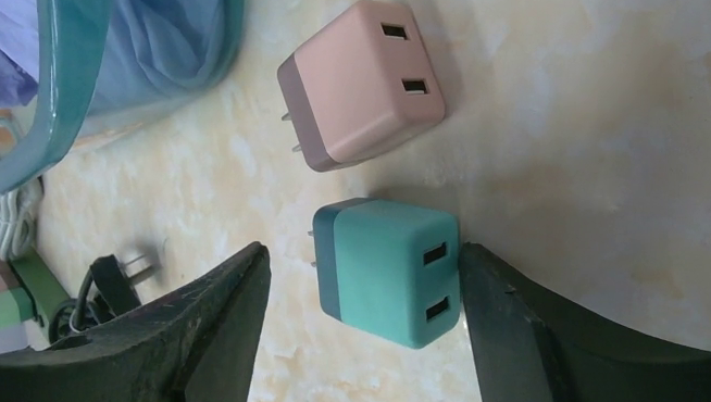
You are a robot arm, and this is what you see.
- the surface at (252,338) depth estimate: 12.7 centimetres.
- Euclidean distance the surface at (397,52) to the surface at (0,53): 27.6 centimetres.
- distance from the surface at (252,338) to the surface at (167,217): 21.6 centimetres.
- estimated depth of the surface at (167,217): 31.8 centimetres.
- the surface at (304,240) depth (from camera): 21.6 centimetres.
